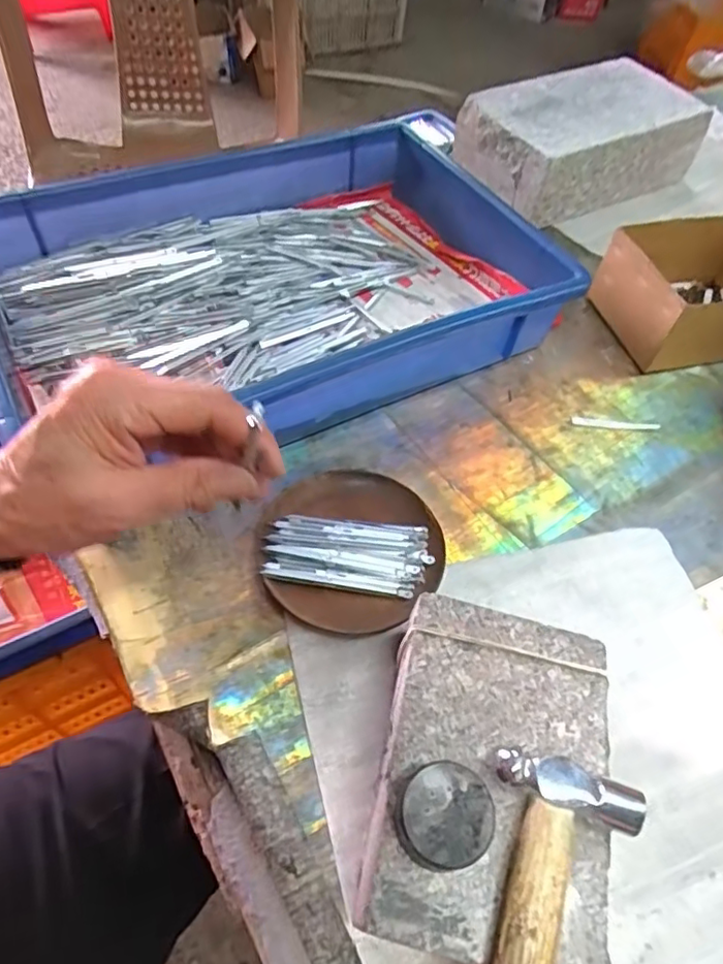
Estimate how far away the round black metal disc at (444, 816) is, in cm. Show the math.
Edge pixels: (444, 760), (444, 871)
Real span ≈ 4.6 cm
Span in the image = 871 - 760 = 111 px
Focal length ≈ 610 px
Distance from the camera = focal length · real span / span in the image = 610 · 4.6 / 111 = 25.3 cm
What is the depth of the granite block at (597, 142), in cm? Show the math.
Edge pixels: (463, 168), (712, 110)
Real span ≈ 27.8 cm
Span in the image = √((712 - 463)² + (168 - 110)²) = 256 px
Distance from the camera = focal length · real span / span in the image = 610 · 27.8 / 256 = 66.2 cm
